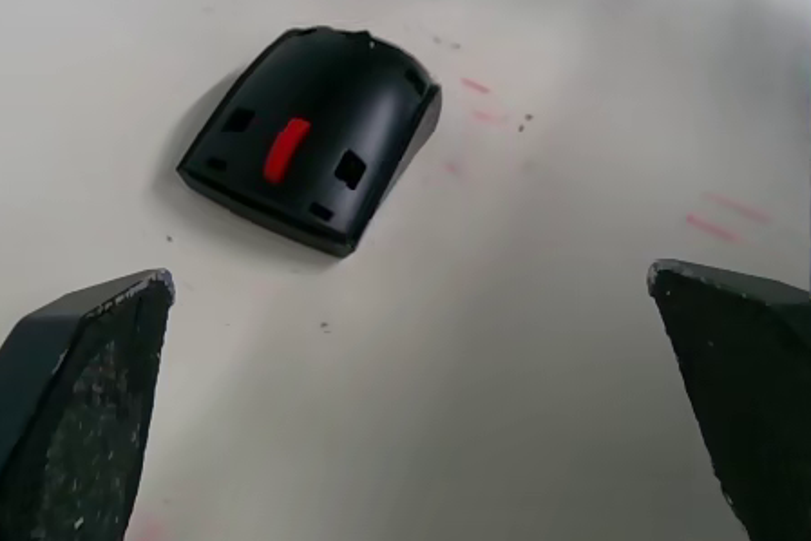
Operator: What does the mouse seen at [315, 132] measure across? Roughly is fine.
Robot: Around 2 inches
